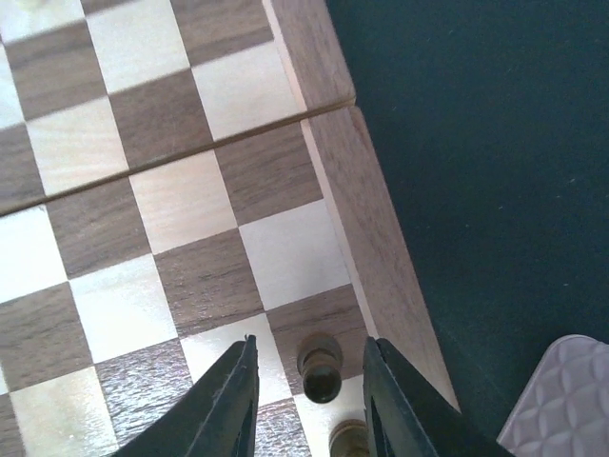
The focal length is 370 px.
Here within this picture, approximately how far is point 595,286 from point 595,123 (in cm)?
6.6

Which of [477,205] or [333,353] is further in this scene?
[477,205]

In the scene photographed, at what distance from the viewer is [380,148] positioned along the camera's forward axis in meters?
0.15

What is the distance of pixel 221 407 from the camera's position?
0.206 feet

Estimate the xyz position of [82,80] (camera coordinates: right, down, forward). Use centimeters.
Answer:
(-7.6, -5.2, 12.9)

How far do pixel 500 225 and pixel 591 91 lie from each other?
67mm

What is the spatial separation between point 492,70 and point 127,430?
0.634 feet

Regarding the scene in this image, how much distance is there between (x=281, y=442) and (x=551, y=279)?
12.2 cm

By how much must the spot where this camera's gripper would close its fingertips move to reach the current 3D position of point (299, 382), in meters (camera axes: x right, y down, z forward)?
(-0.003, 0.018, 0.028)

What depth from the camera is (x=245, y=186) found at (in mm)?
126

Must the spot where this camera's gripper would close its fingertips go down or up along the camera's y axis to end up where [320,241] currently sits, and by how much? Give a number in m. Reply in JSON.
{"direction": "up", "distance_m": 0.029}

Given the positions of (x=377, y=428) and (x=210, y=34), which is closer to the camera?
(x=377, y=428)

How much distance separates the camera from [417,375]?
0.07m

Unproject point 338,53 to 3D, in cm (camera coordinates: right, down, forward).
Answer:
(1.3, -6.0, 12.8)

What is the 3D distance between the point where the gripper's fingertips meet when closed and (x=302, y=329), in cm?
2.9

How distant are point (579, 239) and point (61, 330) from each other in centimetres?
19.8

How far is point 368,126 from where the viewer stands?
0.498 ft

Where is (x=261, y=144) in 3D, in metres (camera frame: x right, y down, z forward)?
(-0.013, -0.029, 0.127)

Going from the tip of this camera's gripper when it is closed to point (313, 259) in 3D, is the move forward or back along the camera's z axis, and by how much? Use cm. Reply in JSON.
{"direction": "forward", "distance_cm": 3.0}

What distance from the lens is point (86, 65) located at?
0.13 m

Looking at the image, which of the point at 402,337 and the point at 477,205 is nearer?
the point at 402,337

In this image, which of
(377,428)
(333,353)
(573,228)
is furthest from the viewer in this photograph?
(573,228)

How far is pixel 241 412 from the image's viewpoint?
3.08 inches

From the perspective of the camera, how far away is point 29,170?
128mm

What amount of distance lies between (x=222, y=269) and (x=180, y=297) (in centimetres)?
1.7

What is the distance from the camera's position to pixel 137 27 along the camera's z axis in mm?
129

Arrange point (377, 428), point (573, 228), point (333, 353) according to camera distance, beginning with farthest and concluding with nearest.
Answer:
point (573, 228) > point (333, 353) > point (377, 428)
